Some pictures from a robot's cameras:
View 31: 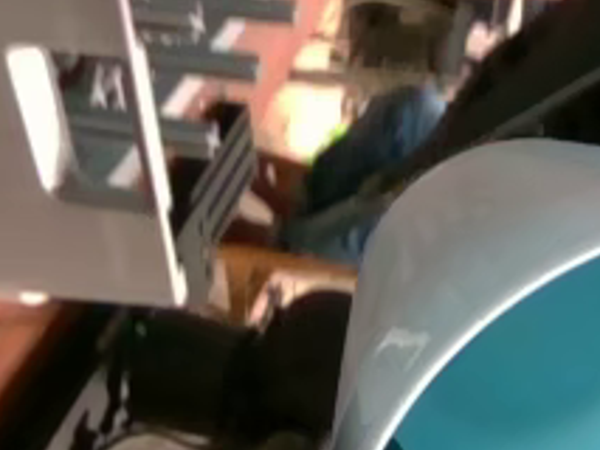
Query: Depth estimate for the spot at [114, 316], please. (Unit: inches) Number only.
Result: 18.4
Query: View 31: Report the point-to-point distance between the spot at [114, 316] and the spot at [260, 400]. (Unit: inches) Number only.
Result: 3.6
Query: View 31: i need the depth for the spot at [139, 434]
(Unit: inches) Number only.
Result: 19.2
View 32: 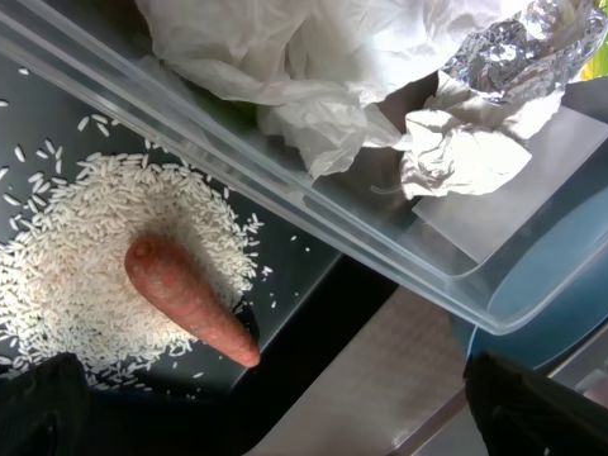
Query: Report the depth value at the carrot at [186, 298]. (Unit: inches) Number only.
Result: 7.4
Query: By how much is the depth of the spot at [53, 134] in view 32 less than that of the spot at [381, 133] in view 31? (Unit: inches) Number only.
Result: 74.9
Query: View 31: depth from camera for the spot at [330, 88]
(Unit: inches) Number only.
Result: 124.2
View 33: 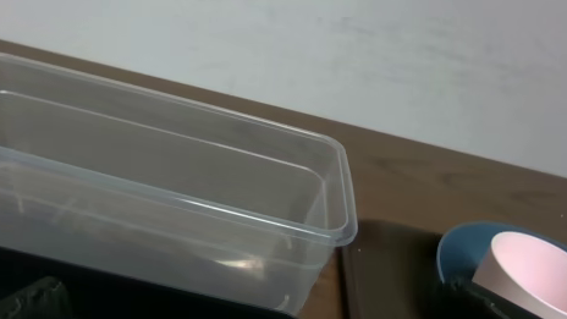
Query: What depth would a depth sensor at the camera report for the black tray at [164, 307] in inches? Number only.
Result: 9.4
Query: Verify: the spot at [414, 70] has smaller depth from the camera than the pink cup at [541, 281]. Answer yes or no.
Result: No
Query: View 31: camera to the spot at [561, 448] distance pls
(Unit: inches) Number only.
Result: 6.2
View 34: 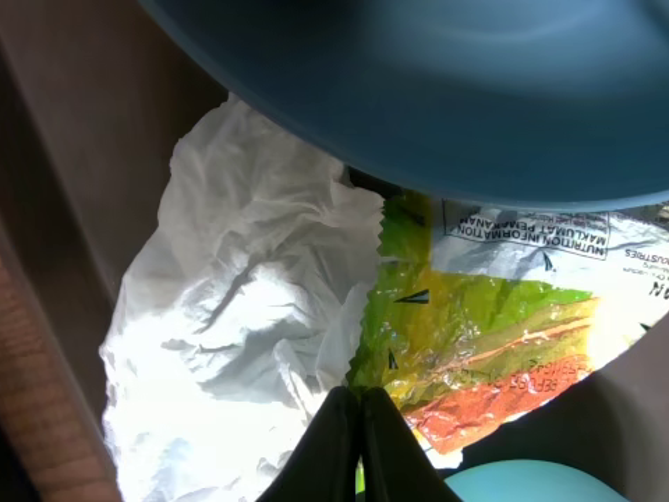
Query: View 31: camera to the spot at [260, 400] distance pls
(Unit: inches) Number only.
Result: 16.9
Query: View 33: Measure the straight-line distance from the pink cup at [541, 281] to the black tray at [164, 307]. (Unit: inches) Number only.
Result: 10.2
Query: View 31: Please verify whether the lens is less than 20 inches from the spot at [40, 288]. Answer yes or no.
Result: Yes
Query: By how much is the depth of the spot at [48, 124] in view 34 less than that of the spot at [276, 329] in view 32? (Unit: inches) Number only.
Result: 5.9
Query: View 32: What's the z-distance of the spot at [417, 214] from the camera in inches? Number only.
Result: 10.2
